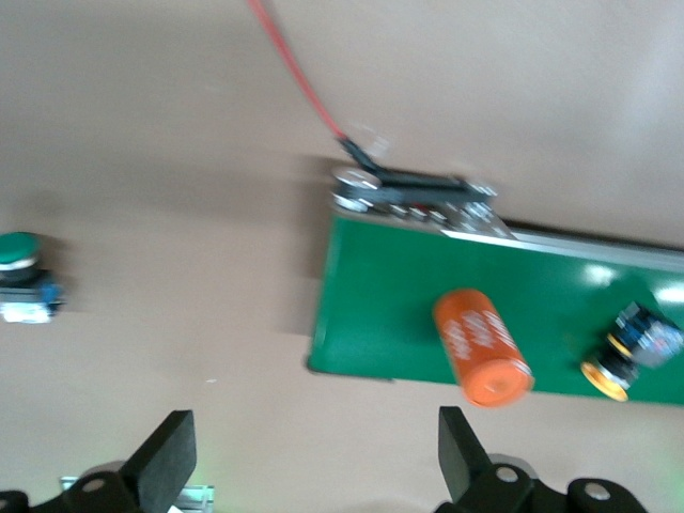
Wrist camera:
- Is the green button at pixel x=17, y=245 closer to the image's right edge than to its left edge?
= no
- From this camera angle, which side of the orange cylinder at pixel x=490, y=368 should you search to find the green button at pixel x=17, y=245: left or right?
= left
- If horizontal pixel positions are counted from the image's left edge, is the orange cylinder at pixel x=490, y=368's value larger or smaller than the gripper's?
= larger
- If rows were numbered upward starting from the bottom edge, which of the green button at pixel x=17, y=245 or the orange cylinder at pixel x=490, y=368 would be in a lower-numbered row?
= the orange cylinder
